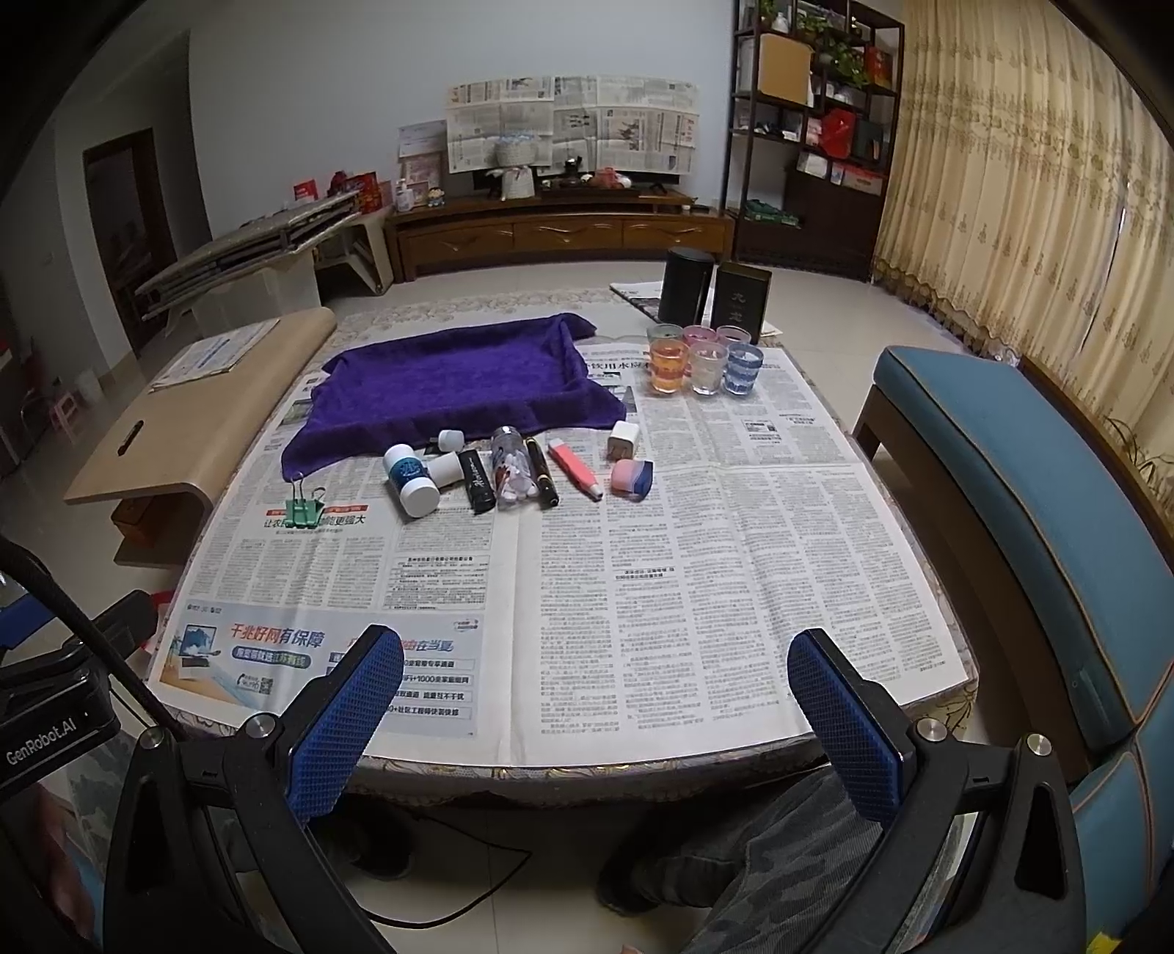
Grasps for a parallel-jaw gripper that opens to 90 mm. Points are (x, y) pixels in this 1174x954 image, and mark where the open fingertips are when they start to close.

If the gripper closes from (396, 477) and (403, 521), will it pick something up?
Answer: No

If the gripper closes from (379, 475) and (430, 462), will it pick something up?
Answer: Yes

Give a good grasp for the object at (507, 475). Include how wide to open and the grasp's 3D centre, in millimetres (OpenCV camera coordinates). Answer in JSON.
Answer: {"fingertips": [[462, 495], [549, 459]], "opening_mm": 90, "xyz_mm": [-83, -24, 414]}

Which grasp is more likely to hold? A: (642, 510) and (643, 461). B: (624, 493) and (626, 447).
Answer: A

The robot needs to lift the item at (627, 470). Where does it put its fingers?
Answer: [[601, 477], [662, 487]]

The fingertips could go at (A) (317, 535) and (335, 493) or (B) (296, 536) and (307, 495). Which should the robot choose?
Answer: B

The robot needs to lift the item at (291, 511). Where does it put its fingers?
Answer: [[294, 535], [314, 494]]

